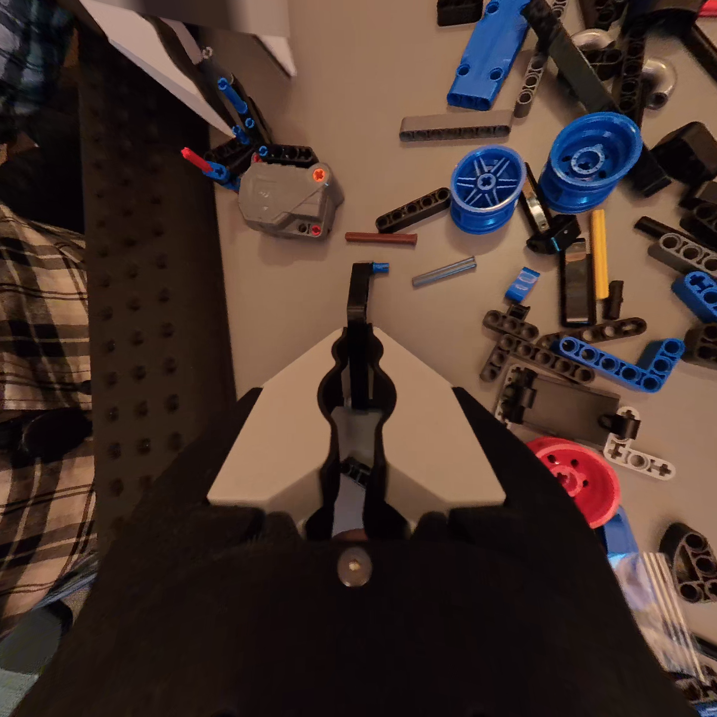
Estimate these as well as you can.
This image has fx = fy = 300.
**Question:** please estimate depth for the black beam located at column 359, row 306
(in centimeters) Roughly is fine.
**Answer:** 14 cm

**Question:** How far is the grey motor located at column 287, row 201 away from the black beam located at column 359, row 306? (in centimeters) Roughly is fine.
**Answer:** 7 cm

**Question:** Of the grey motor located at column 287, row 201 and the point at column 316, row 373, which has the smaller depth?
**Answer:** The point at column 316, row 373

